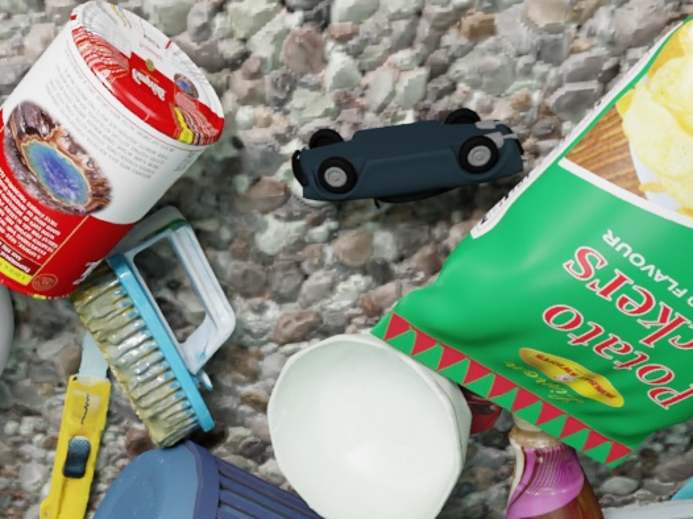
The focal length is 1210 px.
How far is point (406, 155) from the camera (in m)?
0.585
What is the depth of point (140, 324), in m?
0.641
